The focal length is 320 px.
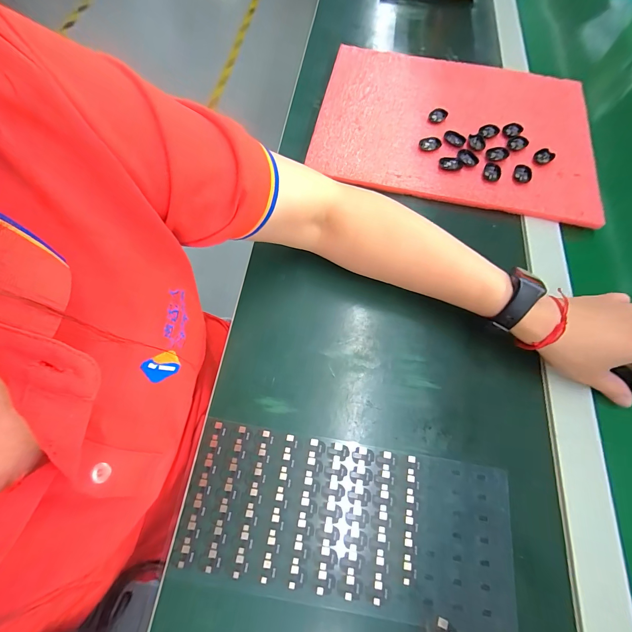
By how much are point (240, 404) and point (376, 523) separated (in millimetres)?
145

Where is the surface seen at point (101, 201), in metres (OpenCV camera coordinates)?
(-0.109, -0.058, 0.161)

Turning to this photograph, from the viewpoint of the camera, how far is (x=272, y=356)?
29.6 centimetres

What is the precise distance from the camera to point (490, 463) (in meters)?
0.27

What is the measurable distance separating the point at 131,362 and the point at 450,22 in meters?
0.80

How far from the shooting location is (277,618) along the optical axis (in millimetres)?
223

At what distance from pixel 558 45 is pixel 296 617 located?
1.41 metres

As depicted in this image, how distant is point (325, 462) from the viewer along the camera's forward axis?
0.26 metres

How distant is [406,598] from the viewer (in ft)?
0.75

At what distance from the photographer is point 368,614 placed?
225mm

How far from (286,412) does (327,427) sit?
37 millimetres

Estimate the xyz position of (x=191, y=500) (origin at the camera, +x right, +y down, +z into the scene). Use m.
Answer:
(-0.098, 0.145, 0.248)

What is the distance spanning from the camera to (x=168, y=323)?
221 millimetres

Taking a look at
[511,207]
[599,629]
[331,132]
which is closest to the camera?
[599,629]

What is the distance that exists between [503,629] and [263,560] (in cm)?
17.8

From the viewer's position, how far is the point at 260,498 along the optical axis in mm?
251

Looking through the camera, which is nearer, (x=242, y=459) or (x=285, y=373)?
(x=242, y=459)

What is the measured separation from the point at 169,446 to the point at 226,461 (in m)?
0.05

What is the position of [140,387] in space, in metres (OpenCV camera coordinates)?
(-0.121, 0.049, 0.217)

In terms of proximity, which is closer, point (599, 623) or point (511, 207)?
point (599, 623)

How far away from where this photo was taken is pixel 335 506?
0.821 ft

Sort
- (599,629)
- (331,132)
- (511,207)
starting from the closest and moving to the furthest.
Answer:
(599,629)
(511,207)
(331,132)
